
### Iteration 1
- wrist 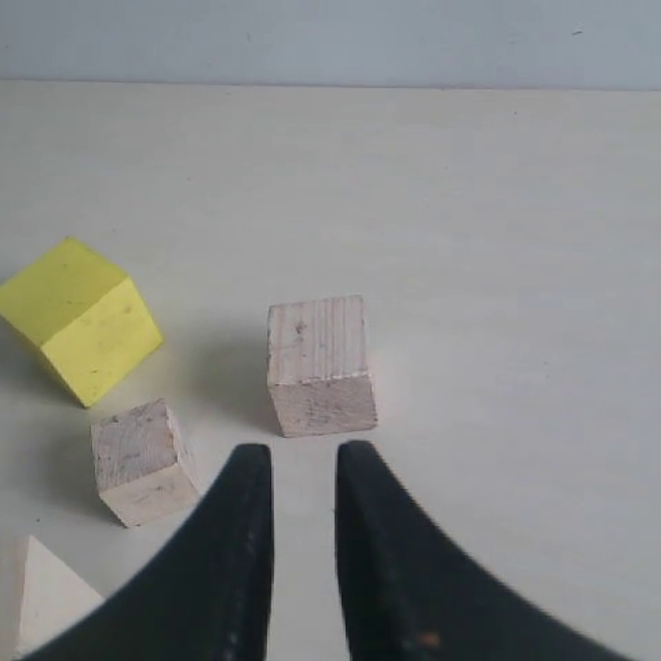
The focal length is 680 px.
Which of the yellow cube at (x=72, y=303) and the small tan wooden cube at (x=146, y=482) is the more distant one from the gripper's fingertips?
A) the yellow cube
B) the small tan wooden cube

A) the yellow cube

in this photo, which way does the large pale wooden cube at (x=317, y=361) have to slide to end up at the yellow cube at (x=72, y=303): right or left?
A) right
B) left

B) left

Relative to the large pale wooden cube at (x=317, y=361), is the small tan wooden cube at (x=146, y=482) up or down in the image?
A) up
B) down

B) down

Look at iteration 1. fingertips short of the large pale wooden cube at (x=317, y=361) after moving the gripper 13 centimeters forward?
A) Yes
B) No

A) Yes


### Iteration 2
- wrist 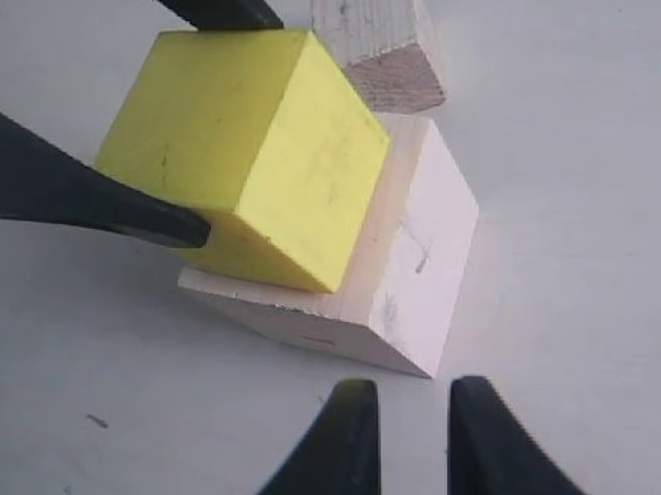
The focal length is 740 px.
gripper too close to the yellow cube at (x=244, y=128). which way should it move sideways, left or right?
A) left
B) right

B) right

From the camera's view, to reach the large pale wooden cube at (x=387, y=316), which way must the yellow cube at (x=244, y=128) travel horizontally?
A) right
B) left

A) right

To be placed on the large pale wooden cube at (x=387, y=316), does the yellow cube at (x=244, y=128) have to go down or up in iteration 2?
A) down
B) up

A) down

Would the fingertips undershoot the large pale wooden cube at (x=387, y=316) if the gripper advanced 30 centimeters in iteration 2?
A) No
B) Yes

A) No

